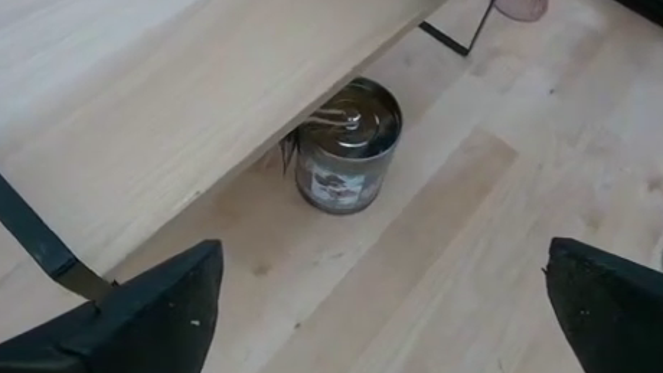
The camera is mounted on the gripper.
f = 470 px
distance camera to the spot at (584,288) (centimeters) = 9.0
depth reading for the spot at (544,362) (centimeters) = 35.4
depth of the spot at (3,210) (centimeters) = 18.9
farther item, the spot at (644,365) vs the spot at (25,212) = spot at (25,212)
